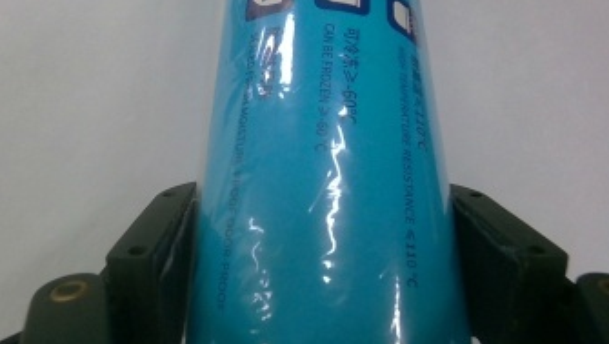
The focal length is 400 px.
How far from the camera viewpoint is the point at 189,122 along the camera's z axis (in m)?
0.129

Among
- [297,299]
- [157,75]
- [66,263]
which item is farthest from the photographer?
[157,75]

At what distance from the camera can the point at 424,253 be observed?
67 millimetres

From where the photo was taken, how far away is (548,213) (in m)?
0.149

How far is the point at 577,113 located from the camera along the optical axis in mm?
173

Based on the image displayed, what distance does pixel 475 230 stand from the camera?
0.077 meters

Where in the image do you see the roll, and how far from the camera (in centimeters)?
[322,193], 6.6 centimeters

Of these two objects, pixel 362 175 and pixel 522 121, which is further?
pixel 522 121

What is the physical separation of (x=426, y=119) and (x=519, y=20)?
0.473ft

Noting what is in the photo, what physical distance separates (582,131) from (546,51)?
0.041 m

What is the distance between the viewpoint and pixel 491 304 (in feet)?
0.234

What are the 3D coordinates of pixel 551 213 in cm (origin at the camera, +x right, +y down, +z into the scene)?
(9.0, 1.5, 14.9)

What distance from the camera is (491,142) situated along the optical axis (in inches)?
6.14

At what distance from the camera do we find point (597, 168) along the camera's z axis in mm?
163

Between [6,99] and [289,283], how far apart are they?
0.114m

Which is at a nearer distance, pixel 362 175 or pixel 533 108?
pixel 362 175

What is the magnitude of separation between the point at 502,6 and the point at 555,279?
165 millimetres

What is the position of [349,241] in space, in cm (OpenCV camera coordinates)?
(0.7, 1.1, 6.3)
